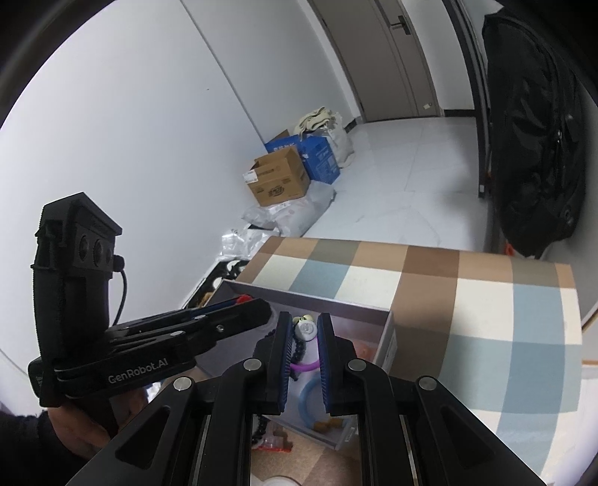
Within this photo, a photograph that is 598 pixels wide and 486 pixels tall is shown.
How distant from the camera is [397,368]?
166mm

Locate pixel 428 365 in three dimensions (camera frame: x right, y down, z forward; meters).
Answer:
(0.101, 0.086, 0.156)

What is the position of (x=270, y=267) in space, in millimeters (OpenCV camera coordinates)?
(-49, 11, 325)

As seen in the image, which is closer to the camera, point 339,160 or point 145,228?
point 145,228

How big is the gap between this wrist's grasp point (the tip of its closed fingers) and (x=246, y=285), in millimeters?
109

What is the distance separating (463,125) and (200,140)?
1957 mm

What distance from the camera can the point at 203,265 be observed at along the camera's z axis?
3.399 ft

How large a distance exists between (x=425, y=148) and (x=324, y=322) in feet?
5.256

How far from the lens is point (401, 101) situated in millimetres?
1704

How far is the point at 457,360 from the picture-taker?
0.145m

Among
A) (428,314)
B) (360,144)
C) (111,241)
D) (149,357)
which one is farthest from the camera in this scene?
(360,144)

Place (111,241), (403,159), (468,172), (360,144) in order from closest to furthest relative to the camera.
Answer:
(111,241)
(468,172)
(403,159)
(360,144)

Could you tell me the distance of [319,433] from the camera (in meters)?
0.143

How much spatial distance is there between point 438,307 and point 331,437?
148mm

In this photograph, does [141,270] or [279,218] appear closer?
[141,270]

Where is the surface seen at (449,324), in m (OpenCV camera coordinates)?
(0.128, 0.057, 0.170)

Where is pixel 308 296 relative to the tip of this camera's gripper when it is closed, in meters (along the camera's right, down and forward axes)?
(0.001, -0.008, 0.049)

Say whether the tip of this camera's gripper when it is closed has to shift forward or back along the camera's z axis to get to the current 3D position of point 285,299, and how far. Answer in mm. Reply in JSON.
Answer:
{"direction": "forward", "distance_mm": 73}

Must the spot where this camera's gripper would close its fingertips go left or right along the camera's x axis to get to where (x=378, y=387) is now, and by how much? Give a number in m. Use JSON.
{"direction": "right", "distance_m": 0.023}

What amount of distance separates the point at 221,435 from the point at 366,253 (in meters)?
0.254

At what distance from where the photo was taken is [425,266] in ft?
0.735

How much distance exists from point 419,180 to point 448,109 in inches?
52.16

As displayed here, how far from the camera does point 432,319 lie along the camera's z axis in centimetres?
18.2

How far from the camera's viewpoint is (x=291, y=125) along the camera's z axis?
1.379 meters

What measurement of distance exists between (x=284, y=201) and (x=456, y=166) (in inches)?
38.43

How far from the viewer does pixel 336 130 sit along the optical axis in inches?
51.11

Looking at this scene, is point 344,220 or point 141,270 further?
point 344,220
